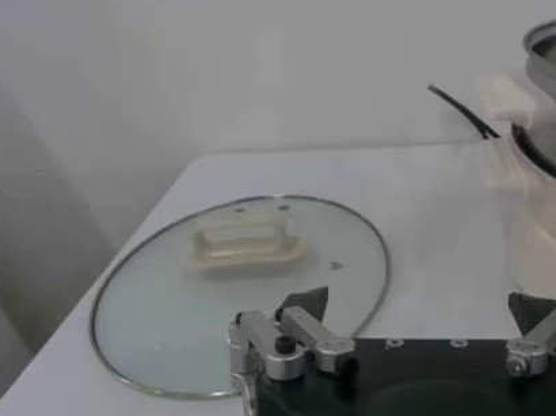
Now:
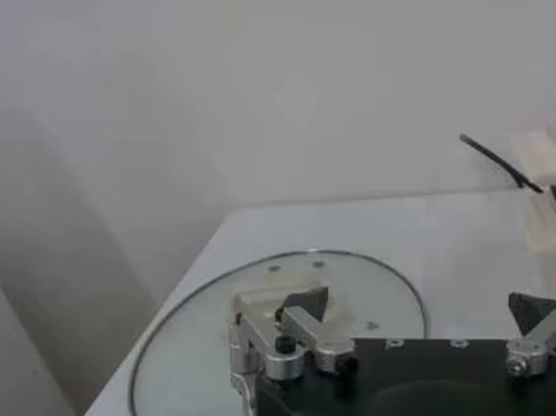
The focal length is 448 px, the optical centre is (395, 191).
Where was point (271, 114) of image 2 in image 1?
[236, 56]
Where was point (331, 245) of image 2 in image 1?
[297, 191]
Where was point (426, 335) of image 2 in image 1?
[389, 274]
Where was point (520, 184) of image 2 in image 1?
[483, 134]
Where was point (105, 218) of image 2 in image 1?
[58, 161]
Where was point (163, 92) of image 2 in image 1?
[120, 27]
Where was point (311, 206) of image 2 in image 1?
[276, 153]
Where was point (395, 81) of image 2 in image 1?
[365, 28]
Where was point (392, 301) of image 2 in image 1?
[357, 243]
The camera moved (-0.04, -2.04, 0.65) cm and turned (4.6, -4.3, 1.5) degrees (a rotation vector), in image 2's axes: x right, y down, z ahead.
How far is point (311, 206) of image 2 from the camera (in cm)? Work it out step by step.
In image 1: (276, 153)
Lens distortion: small
With the camera's turn undone = (276, 153) rotated by (-4.6, 4.3, -1.5) degrees = (311, 192)
Parallax in y = 192 − 206 = -14 px
Pixels from centre = 192 − 191 = 1 px
Depth = (focal length × move down − pixels from centre × move ahead) ÷ parallax = (448 × (-2.04) − 1 × 0.65) ÷ (-14) = (-913.92 − 0.65) ÷ (-14) = -914.57 ÷ (-14) = 65.3 cm
